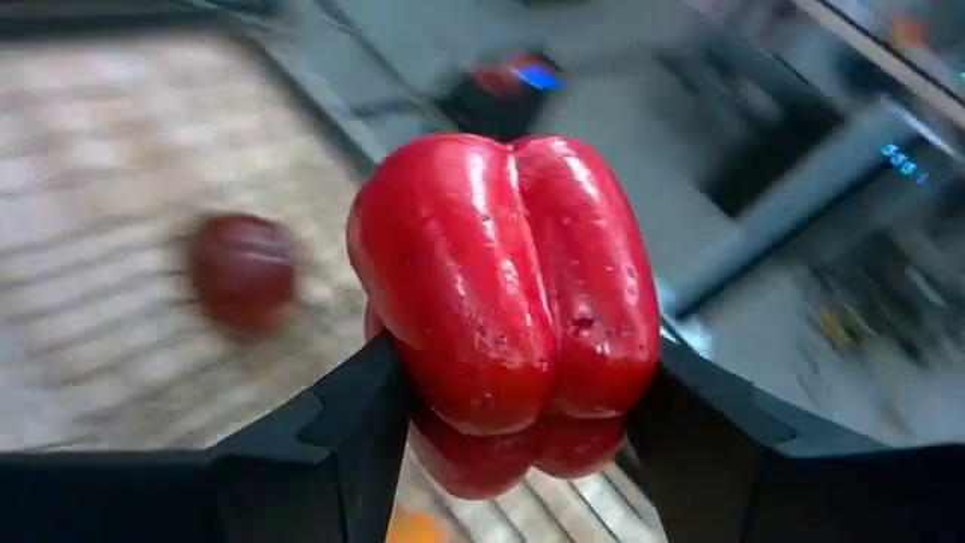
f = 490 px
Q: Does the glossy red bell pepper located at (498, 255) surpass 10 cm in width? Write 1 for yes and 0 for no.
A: 0
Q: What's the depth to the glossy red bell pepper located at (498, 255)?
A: 8.9 cm
